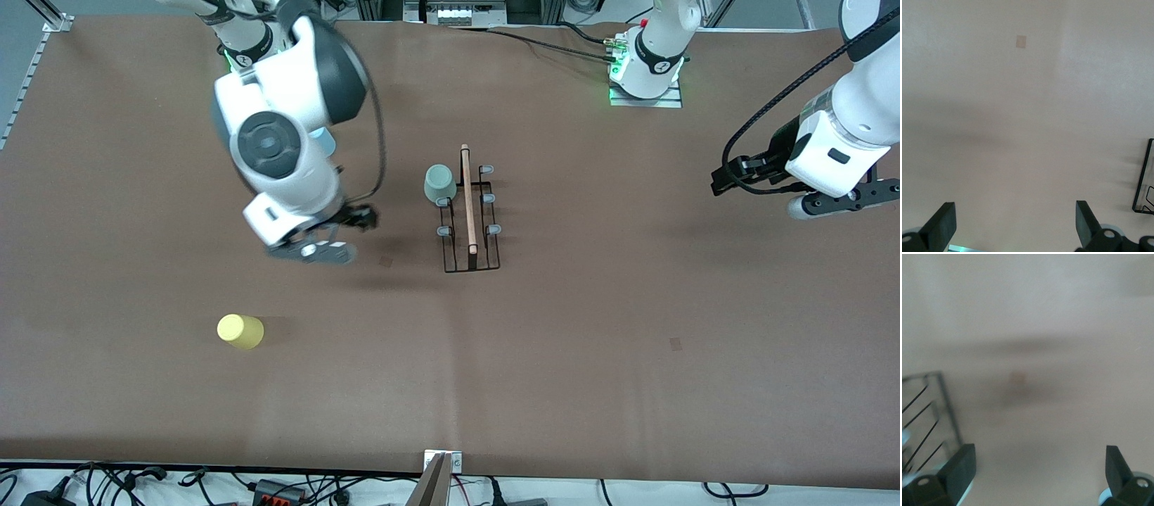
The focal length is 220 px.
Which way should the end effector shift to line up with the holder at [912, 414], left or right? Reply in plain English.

Going by the photo, left.

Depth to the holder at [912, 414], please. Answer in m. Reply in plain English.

Somewhere near 0.428 m.

